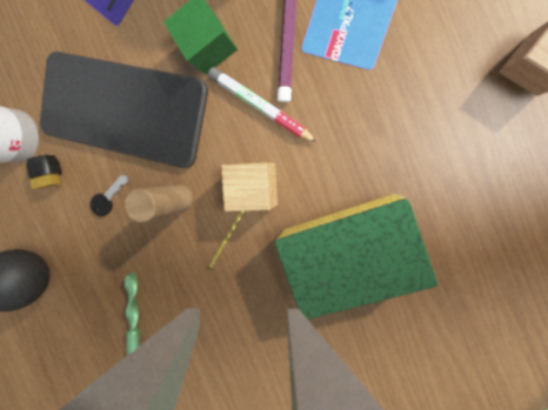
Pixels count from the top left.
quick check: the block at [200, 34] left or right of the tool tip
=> left
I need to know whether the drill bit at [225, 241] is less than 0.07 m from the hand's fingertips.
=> Nope.
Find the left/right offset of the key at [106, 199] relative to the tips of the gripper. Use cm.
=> left by 13.6
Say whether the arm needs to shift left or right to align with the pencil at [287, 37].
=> right
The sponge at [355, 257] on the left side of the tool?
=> Nope.
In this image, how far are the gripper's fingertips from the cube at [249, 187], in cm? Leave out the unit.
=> 11.2
